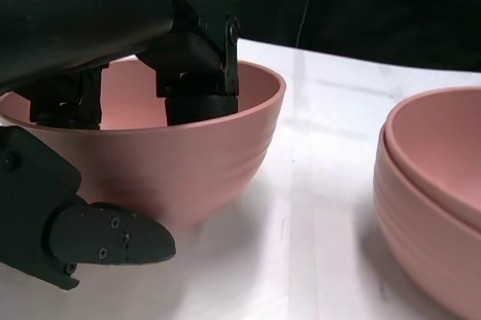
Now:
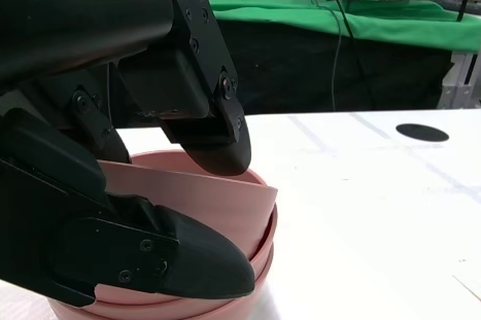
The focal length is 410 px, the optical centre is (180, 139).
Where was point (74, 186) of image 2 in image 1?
on the gripper
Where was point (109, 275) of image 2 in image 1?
on the gripper
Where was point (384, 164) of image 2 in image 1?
out of view
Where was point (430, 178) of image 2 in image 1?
out of view
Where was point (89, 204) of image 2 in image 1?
on the gripper
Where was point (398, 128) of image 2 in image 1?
out of view
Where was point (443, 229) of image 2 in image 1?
out of view
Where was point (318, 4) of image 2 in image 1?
out of view
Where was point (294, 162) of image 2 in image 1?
out of view
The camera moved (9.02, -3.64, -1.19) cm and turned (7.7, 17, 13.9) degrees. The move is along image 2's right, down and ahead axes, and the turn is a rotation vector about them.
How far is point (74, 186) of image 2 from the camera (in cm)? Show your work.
Match in image 1: it moves with the camera, so can't triangulate
Depth by eye ≈ 8.9 cm
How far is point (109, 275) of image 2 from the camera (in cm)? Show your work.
Match in image 1: it moves with the camera, so can't triangulate
Depth by eye ≈ 9.4 cm
